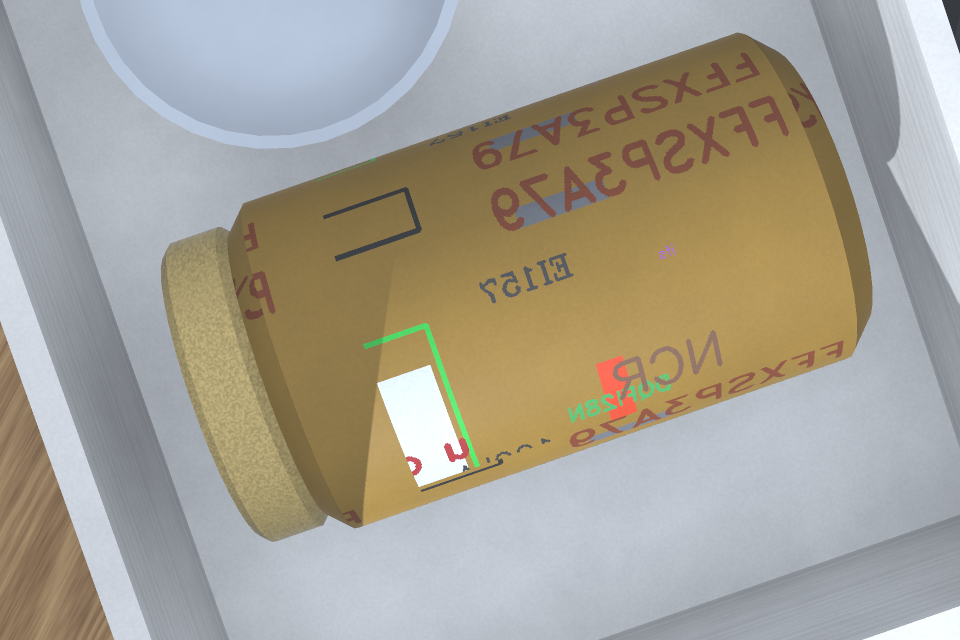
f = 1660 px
The direct distance between the spot at (702, 341) and the jar at pixel (520, 289) works out to 39 millimeters.
The depth of the spot at (554, 206) is 333 millimeters.
The spot at (730, 609) is more remote from the camera than the jar at pixel (520, 289) by 65 millimeters.
